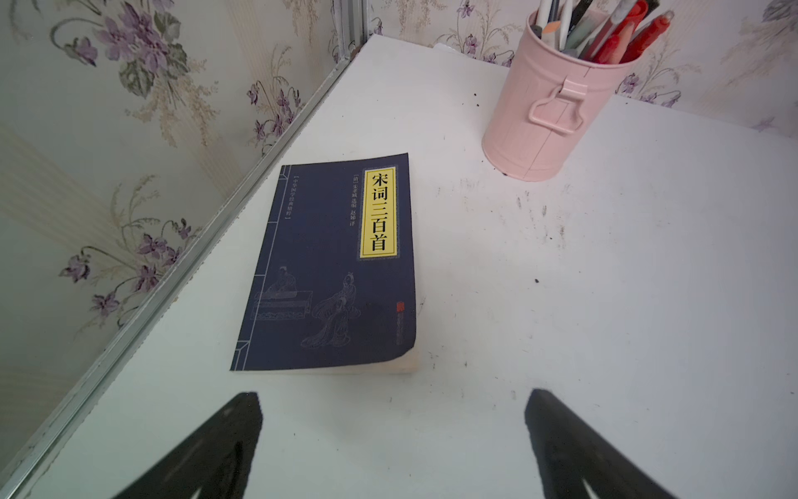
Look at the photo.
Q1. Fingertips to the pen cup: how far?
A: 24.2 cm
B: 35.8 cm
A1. A

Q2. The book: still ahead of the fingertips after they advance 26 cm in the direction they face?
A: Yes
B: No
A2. B

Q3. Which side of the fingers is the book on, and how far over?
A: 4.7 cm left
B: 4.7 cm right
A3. A

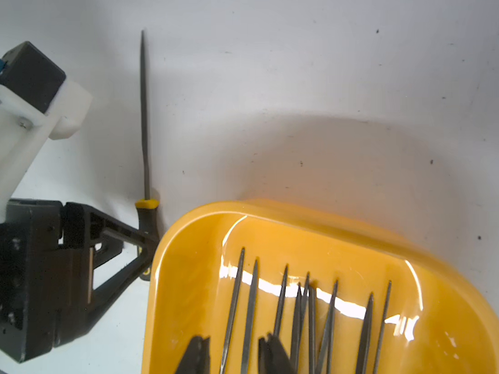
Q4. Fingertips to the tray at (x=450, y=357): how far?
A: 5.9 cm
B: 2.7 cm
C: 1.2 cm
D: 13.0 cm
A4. D

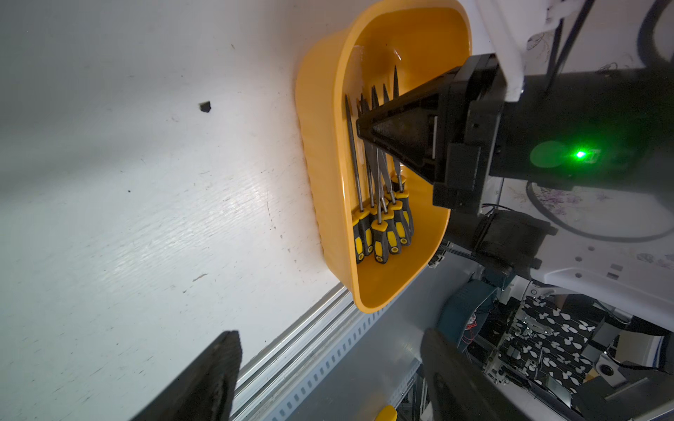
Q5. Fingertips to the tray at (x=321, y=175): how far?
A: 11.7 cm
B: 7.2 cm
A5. A

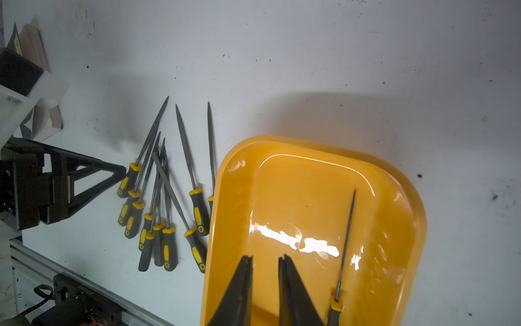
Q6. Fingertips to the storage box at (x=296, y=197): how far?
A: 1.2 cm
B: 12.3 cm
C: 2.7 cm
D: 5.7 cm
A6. B

